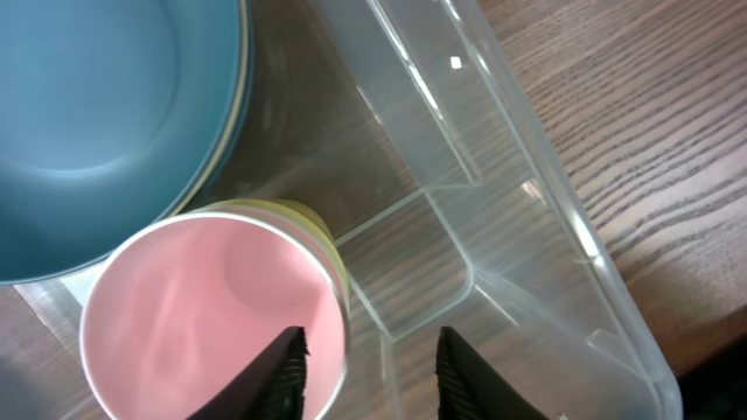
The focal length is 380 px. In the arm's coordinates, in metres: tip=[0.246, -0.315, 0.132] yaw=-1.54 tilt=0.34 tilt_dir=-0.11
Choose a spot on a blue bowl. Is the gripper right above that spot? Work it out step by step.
Blue bowl: at (125, 71)
Going straight down, the gripper lands at: (360, 238)
Offset right in the image ≈ -0.119 m
Offset up in the image ≈ 0.092 m
Image right, in the arm's axes = (cos(yaw), sin(yaw)) = (cos(-1.54), sin(-1.54)) = (0.031, -1.000)
Image up, in the arm's axes = (-sin(yaw), cos(yaw)) = (1.000, 0.031)
Move = offset right × image right + offset up × image up = -0.119 × (0.031, -1.000) + 0.092 × (1.000, 0.031) = (0.088, 0.122) m
Target = tip + move = (0.246, -0.315) + (0.088, 0.122) = (0.334, -0.193) m
Distance to move = √(0.088² + 0.122²) = 0.150 m
Lined up (within 0.02 m)? 0.150 ≥ 0.02, so no
